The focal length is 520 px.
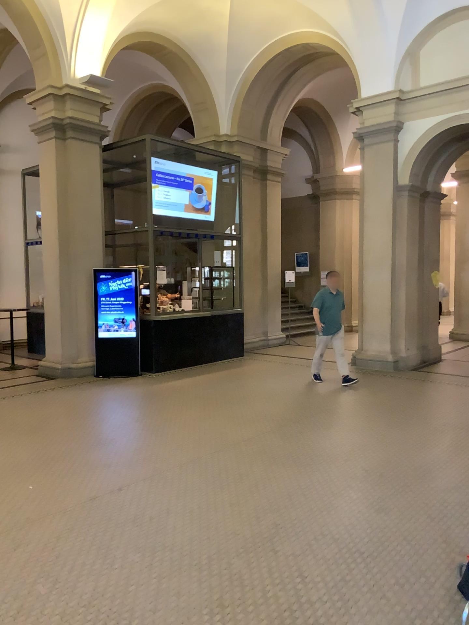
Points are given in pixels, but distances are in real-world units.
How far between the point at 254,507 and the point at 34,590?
1.50 metres

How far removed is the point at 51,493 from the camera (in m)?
3.91

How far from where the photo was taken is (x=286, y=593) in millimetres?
2678

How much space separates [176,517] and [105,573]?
0.71 m

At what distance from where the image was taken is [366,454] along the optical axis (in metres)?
4.69

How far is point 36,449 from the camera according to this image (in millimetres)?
4863

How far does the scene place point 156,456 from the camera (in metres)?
4.65

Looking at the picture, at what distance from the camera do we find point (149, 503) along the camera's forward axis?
372 cm

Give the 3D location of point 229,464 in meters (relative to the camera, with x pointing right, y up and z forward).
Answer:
(-0.03, -1.36, 4.47)

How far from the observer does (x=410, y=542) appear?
10.4 ft

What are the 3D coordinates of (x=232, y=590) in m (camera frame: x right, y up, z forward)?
(-0.01, -1.48, 2.69)

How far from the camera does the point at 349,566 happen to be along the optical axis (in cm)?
291

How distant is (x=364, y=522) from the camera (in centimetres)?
342

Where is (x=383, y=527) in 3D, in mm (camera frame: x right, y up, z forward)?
(967, -1430, 3350)
